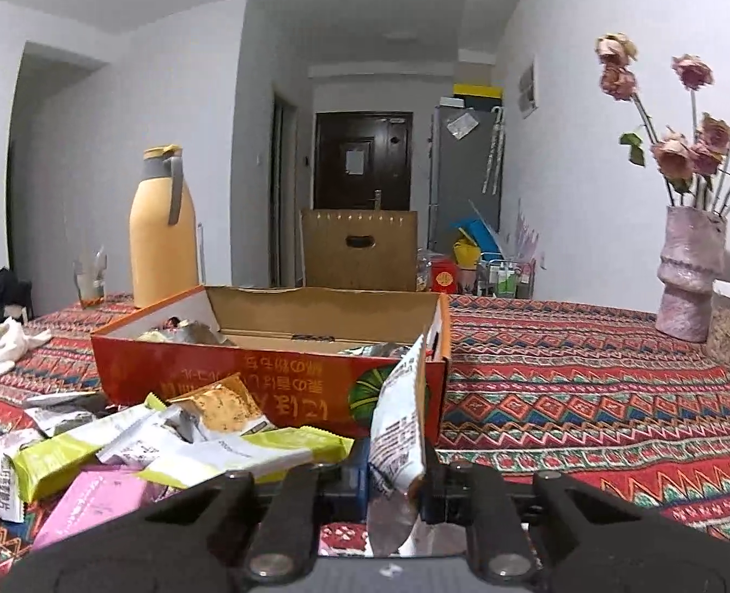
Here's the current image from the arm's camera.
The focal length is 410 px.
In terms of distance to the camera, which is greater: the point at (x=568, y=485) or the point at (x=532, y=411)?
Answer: the point at (x=532, y=411)
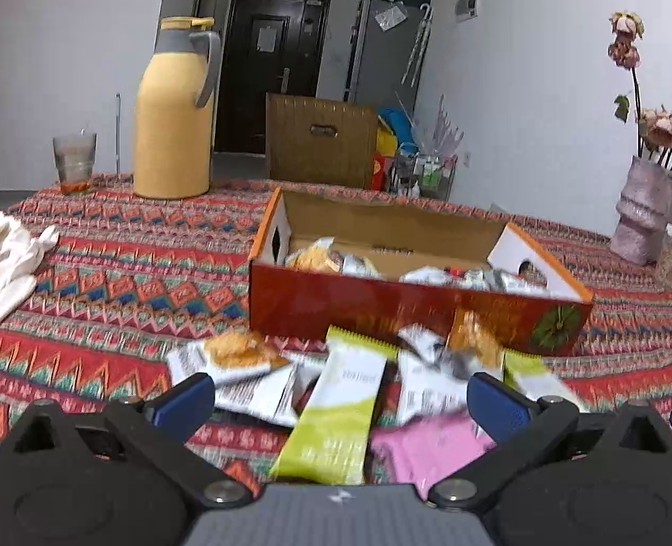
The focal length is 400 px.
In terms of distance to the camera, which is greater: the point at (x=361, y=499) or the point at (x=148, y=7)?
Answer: the point at (x=148, y=7)
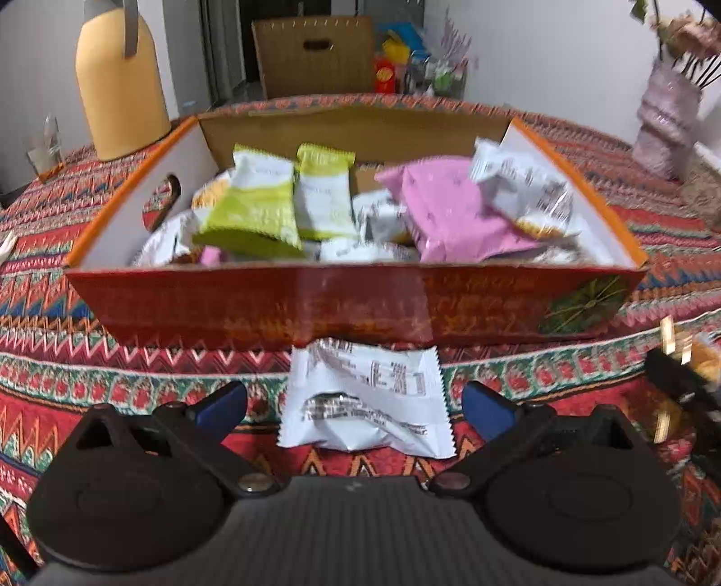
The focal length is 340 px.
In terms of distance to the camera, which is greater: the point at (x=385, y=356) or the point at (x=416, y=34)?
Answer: the point at (x=416, y=34)
